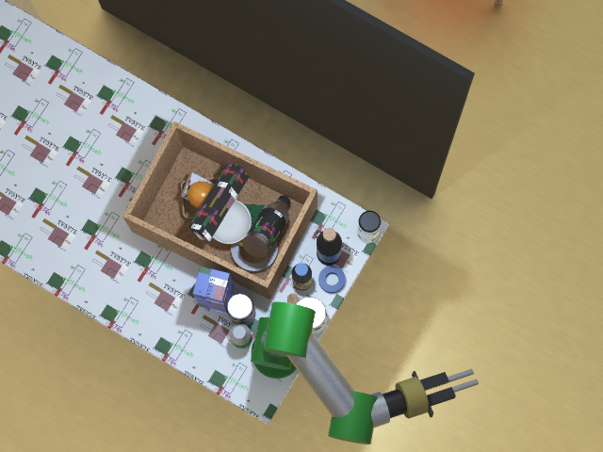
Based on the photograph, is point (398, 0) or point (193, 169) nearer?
point (193, 169)

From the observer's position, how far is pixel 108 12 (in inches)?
180.36

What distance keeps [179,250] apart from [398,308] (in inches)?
44.19

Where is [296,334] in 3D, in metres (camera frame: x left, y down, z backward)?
(0.011, 0.225, -2.964)

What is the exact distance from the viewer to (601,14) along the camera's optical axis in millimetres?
4559

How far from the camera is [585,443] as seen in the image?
14.016 ft

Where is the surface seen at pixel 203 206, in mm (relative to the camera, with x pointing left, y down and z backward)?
(227, -45, -3334)

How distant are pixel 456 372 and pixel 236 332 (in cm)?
117.4

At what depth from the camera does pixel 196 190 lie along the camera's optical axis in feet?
11.109

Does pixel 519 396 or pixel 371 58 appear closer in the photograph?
pixel 371 58

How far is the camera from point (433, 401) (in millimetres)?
3100

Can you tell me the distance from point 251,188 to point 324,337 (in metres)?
0.948

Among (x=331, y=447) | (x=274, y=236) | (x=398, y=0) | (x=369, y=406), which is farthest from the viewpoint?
(x=398, y=0)

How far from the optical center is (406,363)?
4.330 metres

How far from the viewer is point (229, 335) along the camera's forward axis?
345.5 cm

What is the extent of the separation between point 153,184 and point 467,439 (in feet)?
4.629

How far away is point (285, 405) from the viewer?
14.133ft
